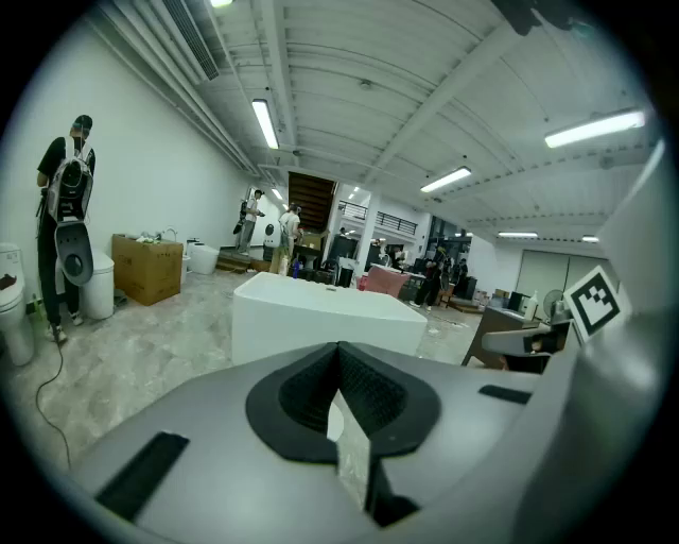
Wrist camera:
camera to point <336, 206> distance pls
In camera coordinates, point <336, 206> has a depth of 4.13 metres.
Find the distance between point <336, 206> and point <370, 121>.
The distance separating point <336, 206> and point <370, 121> is roughly 2.41 metres.
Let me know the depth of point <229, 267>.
The estimated depth of point <229, 267> from the camera is 3.08 metres.
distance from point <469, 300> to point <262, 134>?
The direct distance between point <469, 300> and point <262, 134> works out to 7.47 metres.
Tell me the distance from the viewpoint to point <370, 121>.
The distance between the lens and point <370, 121> is 1.82 metres.
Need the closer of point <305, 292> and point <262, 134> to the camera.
When point <305, 292> and point <262, 134> are compared by distance to the camera, the closer is point <305, 292>.
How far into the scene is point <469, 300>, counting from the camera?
The camera is separated from point <469, 300> by 4.65 metres.
